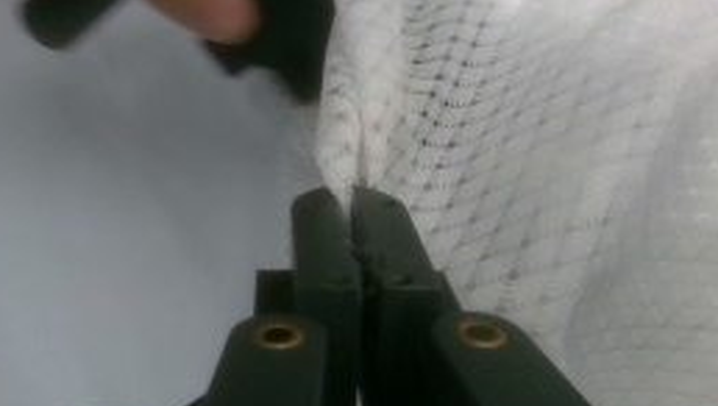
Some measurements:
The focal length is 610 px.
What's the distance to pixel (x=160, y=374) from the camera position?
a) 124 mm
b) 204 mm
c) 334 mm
b)
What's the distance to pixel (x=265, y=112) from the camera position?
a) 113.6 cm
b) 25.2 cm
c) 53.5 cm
b)
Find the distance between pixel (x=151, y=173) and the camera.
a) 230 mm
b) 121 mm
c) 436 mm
a)
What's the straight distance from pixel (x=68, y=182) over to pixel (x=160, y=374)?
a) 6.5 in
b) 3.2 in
b)
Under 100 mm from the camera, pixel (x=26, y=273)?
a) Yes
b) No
b)
